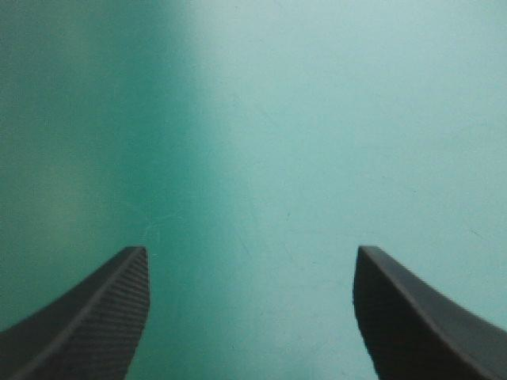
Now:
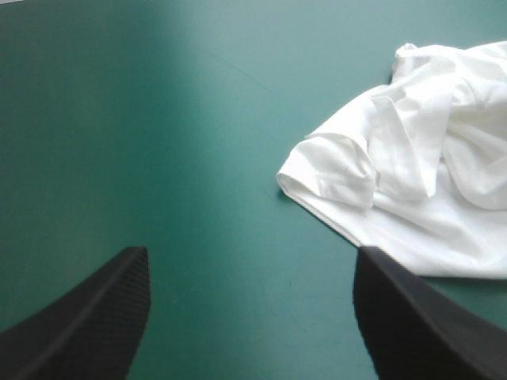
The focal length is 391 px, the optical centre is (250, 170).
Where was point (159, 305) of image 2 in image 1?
[128, 231]
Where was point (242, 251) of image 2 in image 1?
[232, 177]
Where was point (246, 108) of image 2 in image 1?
[247, 19]
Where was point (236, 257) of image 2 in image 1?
[224, 184]
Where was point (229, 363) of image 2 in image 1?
[208, 302]
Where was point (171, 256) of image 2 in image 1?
[146, 177]
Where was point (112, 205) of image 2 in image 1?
[79, 116]
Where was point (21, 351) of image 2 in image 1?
on the gripper
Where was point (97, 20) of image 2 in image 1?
out of view
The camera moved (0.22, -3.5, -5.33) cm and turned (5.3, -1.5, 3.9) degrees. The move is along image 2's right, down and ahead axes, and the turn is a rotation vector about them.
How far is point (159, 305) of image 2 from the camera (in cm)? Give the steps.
Same point in image 1: (128, 231)
Lens distortion: small
Without the rotation = (128, 231) rotated by (-5.3, 1.5, -3.9) degrees = (143, 276)
Shift in y = 276 - 305 = -29 px
Pixels from centre = 276 - 170 = 106 px
Depth = (focal length * move down - pixels from centre * move ahead) / shift = (391 * (-3.5) - 106 * (-5.33)) / (-29) = (-1368.5 - (-564.98)) / (-29) = -803.52 / (-29) = 27.7 cm
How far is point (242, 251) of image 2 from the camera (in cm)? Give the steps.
Same point in image 1: (232, 177)
Lens distortion: small
Without the rotation = (232, 177) rotated by (-5.3, 1.5, -3.9) degrees = (244, 214)
Shift in y = 214 - 251 = -37 px
Pixels from centre = 214 - 170 = 44 px
Depth = (focal length * move down - pixels from centre * move ahead) / shift = (391 * (-3.5) - 44 * (-5.33)) / (-37) = (-1368.5 - (-234.52)) / (-37) = -1133.98 / (-37) = 30.6 cm
